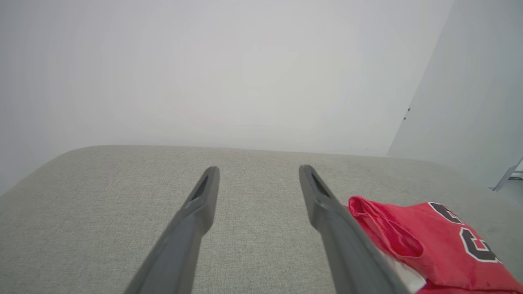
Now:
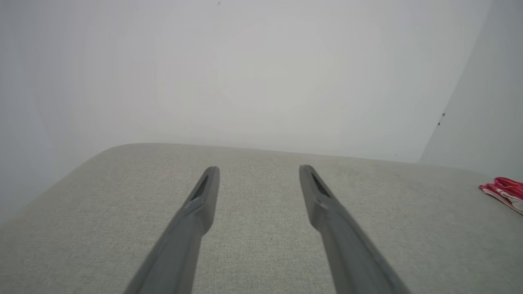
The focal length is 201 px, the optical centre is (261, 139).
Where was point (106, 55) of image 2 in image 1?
[59, 49]
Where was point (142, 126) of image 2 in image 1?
[104, 127]
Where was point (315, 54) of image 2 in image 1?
[288, 51]
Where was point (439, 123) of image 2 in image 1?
[404, 118]
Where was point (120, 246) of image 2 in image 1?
[75, 266]
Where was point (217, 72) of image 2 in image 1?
[186, 68]
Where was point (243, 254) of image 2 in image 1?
[214, 265]
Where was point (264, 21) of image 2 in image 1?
[235, 15]
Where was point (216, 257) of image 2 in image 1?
hidden
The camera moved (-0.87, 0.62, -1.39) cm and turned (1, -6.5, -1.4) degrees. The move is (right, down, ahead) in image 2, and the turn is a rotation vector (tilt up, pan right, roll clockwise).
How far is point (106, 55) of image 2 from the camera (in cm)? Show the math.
Match in image 1: (59, 49)
Lens distortion: too large to triangulate
Depth by eye ≈ 53.2 cm
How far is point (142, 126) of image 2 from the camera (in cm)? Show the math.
Match in image 1: (104, 127)
Lens distortion: small
Without the rotation = (104, 127) rotated by (-1, 6.5, 1.4) degrees = (138, 128)
Disparity in x = 138 - 142 = -4 px, too small to triangulate
Depth by eye ≈ 62.5 cm
